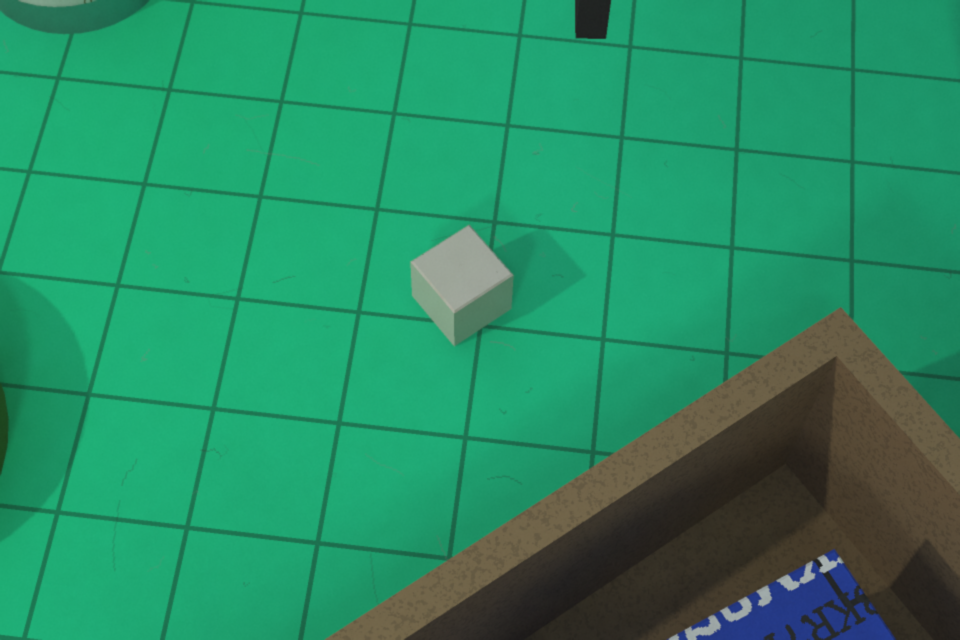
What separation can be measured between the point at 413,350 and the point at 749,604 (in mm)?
153

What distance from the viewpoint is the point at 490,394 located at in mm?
487

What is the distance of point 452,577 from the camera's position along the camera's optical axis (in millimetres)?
380

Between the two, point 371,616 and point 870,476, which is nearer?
point 371,616

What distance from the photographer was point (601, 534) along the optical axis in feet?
1.337

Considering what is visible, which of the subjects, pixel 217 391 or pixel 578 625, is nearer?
pixel 578 625

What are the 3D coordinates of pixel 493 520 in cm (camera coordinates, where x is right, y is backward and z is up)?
(0.4, -46.7, -6.0)

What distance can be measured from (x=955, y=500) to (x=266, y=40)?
0.950 feet

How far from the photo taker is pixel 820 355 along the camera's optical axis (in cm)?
41.1

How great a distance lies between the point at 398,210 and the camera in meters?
0.519

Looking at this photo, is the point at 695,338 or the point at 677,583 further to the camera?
the point at 695,338

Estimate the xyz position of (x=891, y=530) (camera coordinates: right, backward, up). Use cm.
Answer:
(11.5, -43.6, -5.9)

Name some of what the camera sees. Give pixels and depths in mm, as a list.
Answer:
- cube [461, 285]: 479 mm

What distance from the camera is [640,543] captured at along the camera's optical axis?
17.37 inches

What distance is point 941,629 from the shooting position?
440 millimetres

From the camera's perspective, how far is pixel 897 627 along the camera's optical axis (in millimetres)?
450

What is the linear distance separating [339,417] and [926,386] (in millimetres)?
184

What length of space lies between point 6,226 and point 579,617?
22.8 centimetres
